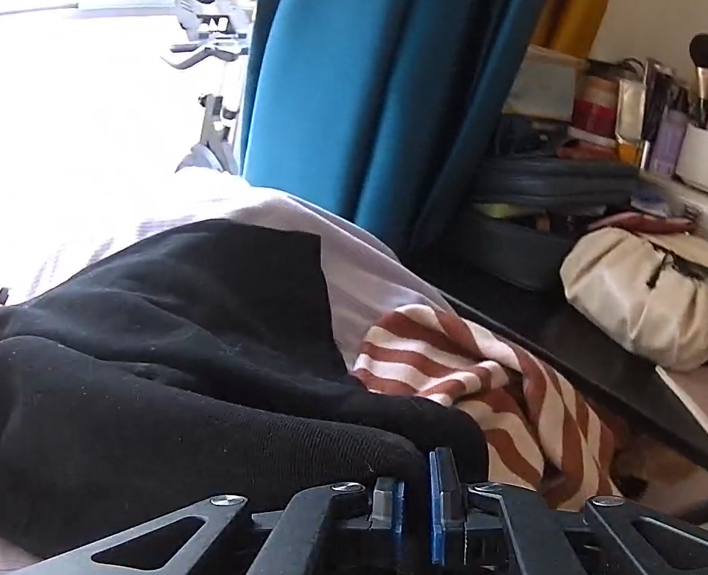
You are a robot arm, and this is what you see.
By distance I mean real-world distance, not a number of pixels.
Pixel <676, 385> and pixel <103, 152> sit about 185.3 cm from each other.
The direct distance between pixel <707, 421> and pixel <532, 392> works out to 23.6 cm.
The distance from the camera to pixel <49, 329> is 24.5 cm.
